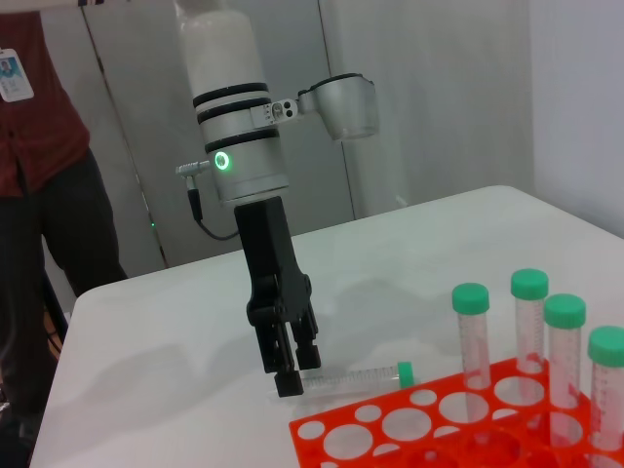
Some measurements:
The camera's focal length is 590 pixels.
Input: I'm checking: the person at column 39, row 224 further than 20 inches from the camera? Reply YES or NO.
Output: YES
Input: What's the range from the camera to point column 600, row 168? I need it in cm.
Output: Approximately 71.2 centimeters.
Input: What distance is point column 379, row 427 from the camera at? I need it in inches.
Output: I'd say 15.0 inches.
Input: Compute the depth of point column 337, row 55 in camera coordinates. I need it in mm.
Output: Roughly 1409 millimeters.
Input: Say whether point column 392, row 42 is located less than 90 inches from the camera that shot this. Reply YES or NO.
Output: YES
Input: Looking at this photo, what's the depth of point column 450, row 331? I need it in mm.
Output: It's 556 millimeters away.
